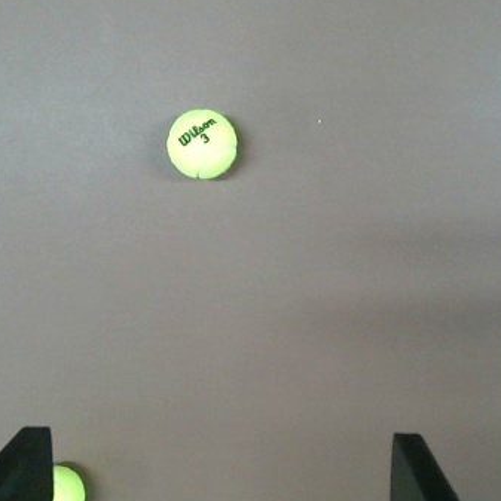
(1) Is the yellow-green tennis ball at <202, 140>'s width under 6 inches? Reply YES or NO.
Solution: YES
